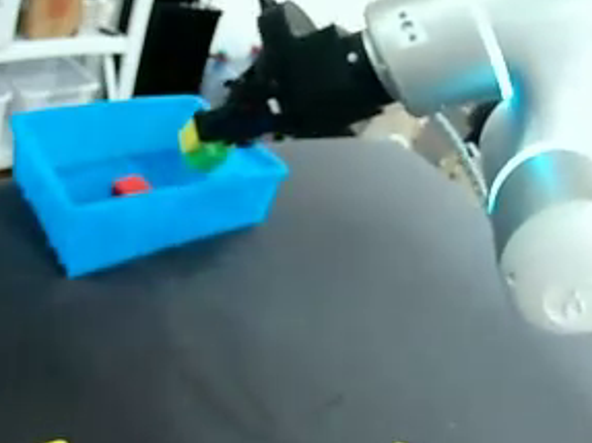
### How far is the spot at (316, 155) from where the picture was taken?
68.2 cm.

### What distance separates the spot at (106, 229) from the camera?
30.8 cm.

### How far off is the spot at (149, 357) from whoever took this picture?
28.4 cm.

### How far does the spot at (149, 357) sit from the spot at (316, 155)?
46.6 cm.

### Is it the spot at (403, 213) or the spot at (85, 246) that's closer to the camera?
The spot at (85, 246).

